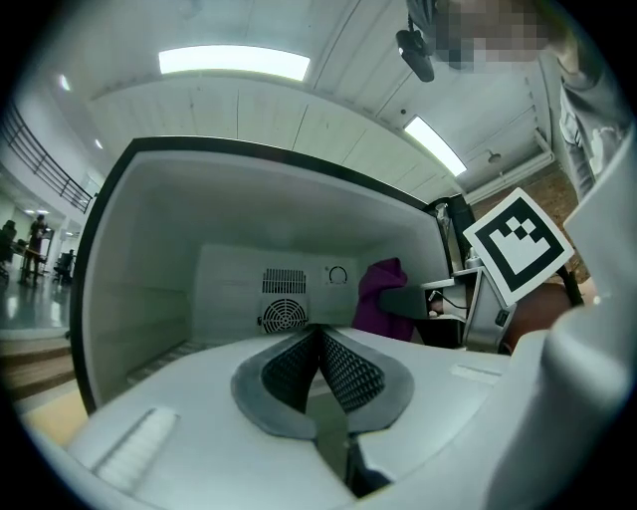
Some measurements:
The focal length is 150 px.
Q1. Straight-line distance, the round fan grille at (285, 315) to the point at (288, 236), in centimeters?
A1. 14.9 cm

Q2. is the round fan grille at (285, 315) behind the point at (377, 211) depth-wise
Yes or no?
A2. yes

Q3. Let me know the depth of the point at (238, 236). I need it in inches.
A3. 8.9 in

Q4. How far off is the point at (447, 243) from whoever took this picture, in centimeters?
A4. 17.4 cm

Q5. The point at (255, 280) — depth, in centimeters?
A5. 26.8 cm

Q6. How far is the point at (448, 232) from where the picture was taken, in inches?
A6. 6.8 in

